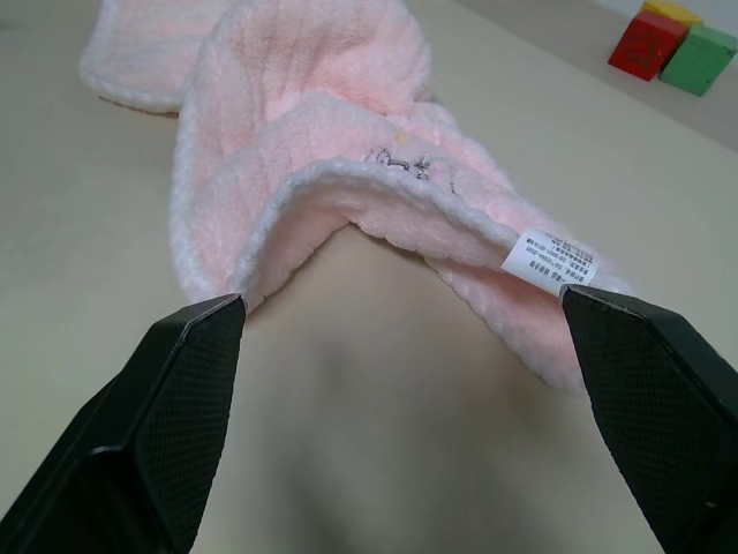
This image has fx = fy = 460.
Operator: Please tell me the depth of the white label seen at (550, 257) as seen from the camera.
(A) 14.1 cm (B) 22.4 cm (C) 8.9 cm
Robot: A
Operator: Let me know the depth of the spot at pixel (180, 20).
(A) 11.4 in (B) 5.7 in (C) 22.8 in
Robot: A
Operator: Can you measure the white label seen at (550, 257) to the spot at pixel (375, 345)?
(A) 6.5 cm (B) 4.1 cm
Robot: A
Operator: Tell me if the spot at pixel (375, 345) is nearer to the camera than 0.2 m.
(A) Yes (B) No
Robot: A
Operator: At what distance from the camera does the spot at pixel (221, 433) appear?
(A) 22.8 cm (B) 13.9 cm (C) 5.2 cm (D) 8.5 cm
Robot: D
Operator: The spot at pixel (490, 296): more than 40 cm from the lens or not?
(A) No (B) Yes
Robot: A
